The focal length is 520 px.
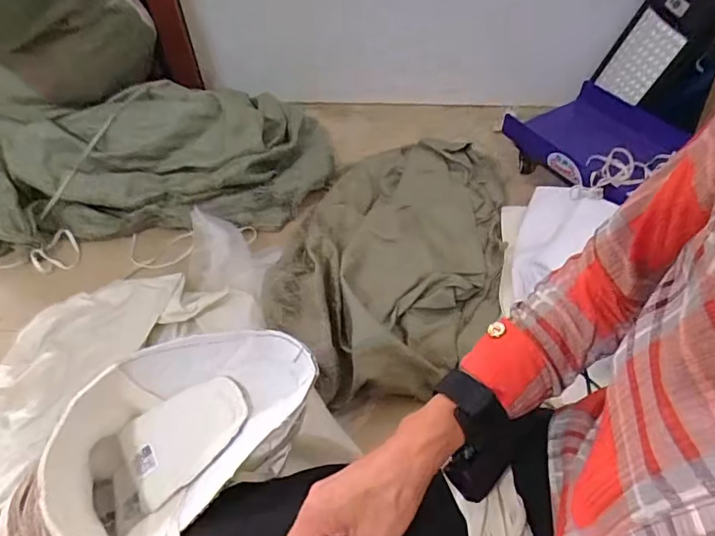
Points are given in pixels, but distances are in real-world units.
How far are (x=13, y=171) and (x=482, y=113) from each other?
1.179 metres

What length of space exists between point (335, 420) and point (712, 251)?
678 millimetres

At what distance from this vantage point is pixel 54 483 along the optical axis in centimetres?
43.2

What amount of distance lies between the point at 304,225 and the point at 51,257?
51.1 cm

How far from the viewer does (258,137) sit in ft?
3.712

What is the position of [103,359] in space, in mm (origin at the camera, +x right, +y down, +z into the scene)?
(-400, 145, 845)

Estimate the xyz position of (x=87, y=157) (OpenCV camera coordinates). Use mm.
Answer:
(-554, -228, 1104)

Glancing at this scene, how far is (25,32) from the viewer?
3.460 ft

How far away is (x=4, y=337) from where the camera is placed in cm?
98.7

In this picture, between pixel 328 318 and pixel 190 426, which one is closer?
pixel 190 426

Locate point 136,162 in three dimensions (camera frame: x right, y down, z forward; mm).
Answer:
(-465, -223, 1127)

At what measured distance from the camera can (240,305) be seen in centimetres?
92.0

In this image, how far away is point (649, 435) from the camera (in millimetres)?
214

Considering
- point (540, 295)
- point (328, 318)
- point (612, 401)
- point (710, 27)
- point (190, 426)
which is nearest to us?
point (612, 401)

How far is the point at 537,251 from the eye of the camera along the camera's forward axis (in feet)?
3.299

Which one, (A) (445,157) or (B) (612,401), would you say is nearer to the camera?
(B) (612,401)

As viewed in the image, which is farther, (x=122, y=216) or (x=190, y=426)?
(x=122, y=216)

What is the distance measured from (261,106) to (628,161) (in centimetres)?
88.9

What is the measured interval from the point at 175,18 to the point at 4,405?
93.0 centimetres

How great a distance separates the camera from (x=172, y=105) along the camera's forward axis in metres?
1.133

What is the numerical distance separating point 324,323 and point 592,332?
54.5cm

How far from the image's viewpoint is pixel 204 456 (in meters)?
0.476

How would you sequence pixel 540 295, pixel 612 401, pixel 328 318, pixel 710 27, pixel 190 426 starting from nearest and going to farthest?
pixel 612 401
pixel 540 295
pixel 190 426
pixel 328 318
pixel 710 27
